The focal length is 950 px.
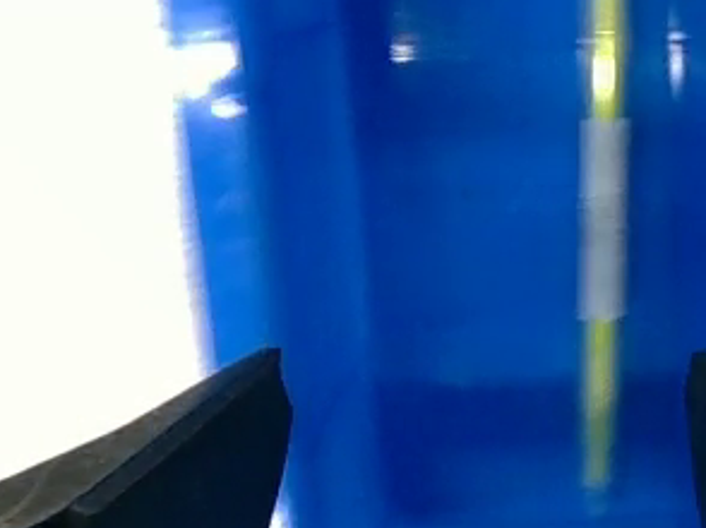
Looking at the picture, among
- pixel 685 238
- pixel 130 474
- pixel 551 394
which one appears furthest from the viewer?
pixel 551 394

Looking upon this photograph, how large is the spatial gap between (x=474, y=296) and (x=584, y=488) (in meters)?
0.060

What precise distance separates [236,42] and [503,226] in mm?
101

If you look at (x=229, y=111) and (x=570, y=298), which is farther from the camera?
(x=570, y=298)

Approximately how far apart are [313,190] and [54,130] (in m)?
0.086

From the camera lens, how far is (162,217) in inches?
9.78

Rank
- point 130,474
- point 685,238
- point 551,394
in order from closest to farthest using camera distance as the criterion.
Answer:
point 130,474 → point 685,238 → point 551,394

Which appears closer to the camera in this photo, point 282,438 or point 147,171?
point 282,438

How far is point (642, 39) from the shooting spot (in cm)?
21.7

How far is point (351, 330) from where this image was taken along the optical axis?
22.4 centimetres

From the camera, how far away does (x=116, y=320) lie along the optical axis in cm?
25.7

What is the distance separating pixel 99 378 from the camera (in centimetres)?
26.1

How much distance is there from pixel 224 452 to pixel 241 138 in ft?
0.179

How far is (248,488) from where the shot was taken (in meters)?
0.133

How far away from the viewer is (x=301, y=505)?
17.3 cm

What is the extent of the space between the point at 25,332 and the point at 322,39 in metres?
0.115

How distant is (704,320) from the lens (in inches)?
8.07

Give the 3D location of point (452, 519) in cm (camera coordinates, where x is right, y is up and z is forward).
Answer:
(2.7, -6.8, 25.1)

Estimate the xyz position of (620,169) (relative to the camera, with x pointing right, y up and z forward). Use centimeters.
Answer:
(6.4, 2.3, 22.1)

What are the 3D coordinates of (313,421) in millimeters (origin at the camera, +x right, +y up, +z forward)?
(-7, -30, 186)

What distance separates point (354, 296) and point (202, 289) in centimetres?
7.1

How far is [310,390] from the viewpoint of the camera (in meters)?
0.185
